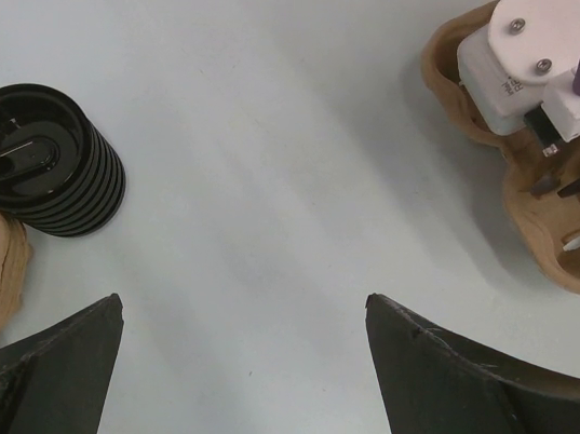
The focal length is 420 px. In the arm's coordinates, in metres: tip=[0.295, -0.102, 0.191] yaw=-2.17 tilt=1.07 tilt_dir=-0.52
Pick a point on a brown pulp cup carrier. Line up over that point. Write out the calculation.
Brown pulp cup carrier: pixel (541, 228)
Spot straight below the gripper: (279, 321)
Gap right in the image: about 0.174 m
Gap up in the image: about 0.056 m
Image right, in the arm's axes = (cos(yaw), sin(yaw)) = (cos(-2.17), sin(-2.17)) = (-0.564, -0.826)
Image up, in the arm's axes = (-sin(yaw), cos(yaw)) = (0.826, -0.564)
Move = gap right * image right + gap up * image up = 0.174 * (-0.564, -0.826) + 0.056 * (0.826, -0.564) = (-0.052, -0.175) m
Target = tip + move = (0.295, -0.102) + (-0.052, -0.175) = (0.243, -0.277) m
Distance to move = sqrt((-0.052)^2 + (-0.175)^2) = 0.183 m
Lined up already (within 0.02 m)? 0.183 >= 0.02, so no
